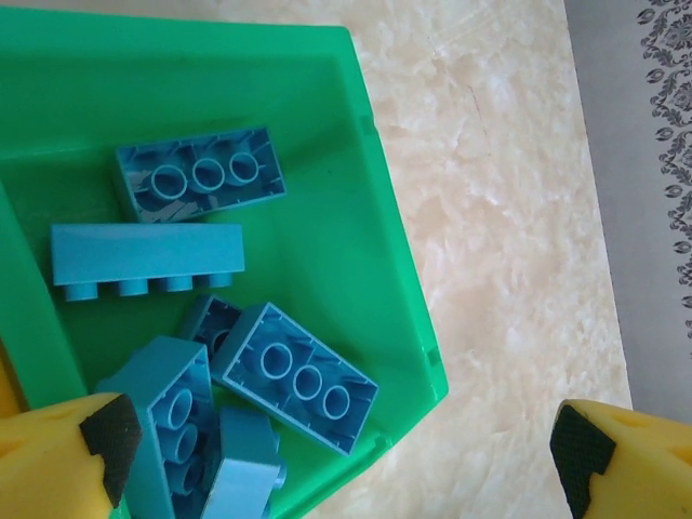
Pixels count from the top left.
**Question:** Suppose someone pokes the green container near (x=92, y=83) so it slides right in the picture; does it go away from the centre or toward the centre of the frame? Format: JSON
**Answer:** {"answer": "toward the centre"}

**Question:** To wedge a folded napkin into the gap between the blue lego near (x=125, y=254) and the blue brick near (x=270, y=361), which side of the blue brick near (x=270, y=361) should it go against, from the camera's view: left or right? Format: JSON
**Answer:** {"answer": "left"}

**Question:** Held up as a printed transparency and seen from its reverse side, which side of the blue brick near (x=270, y=361) would the blue lego near (x=125, y=254) be on, left or right? Format: JSON
**Answer:** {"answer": "right"}

